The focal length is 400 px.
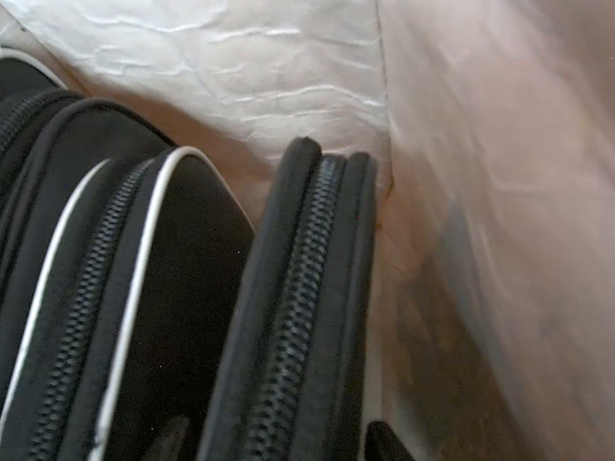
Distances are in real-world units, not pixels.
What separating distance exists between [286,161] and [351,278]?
0.089ft

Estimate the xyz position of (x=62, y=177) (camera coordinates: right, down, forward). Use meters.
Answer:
(-0.066, -0.013, 0.103)

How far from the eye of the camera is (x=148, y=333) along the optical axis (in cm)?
9.3

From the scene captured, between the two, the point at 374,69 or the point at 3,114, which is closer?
the point at 3,114

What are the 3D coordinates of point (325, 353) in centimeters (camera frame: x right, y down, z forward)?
(0.3, 2.0, 7.1)

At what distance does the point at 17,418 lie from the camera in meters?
0.079

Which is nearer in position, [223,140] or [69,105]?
[69,105]

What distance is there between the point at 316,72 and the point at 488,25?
0.072 metres

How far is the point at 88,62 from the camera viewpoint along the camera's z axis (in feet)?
0.459

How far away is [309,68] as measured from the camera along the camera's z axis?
0.138m

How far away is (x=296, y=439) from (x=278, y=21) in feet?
0.351

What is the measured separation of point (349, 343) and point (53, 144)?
0.092 meters

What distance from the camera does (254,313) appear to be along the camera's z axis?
72mm

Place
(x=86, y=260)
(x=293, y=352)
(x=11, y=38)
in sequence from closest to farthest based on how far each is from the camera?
(x=293, y=352) → (x=86, y=260) → (x=11, y=38)

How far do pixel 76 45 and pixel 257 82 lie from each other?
2.54 inches

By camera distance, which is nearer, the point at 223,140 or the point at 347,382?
the point at 347,382

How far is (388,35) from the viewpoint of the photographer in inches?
4.46

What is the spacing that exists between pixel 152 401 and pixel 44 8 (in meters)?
0.121

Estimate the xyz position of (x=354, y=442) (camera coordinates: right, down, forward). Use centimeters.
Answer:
(0.8, 3.5, 7.4)

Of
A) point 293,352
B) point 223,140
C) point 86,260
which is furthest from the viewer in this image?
point 223,140

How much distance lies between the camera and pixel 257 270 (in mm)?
76

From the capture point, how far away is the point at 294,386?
0.068 m

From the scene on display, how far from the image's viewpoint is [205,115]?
0.165 metres
